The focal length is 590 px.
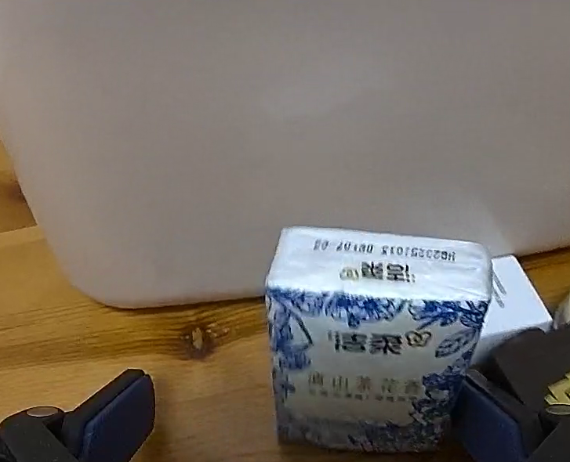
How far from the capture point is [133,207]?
156mm

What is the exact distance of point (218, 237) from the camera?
168 mm

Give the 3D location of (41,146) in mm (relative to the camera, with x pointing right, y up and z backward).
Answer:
(-62, 22, -140)

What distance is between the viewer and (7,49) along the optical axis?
0.12 meters

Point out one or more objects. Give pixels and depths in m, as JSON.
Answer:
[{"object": "blue-and-white tissue pack", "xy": [373, 346], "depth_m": 0.119}]

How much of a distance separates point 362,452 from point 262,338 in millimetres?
52

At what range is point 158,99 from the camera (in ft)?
0.43

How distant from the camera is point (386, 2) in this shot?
0.388 feet

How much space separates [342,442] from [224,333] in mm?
58

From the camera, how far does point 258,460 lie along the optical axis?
0.517 feet

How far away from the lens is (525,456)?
98 mm

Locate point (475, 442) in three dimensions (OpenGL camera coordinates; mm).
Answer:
(43, -48, -121)

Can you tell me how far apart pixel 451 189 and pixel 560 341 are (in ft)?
0.18

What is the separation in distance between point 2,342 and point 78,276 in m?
0.04

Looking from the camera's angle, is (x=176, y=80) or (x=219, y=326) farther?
(x=219, y=326)

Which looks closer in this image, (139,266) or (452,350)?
(452,350)

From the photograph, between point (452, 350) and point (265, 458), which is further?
point (265, 458)

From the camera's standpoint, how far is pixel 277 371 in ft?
0.43
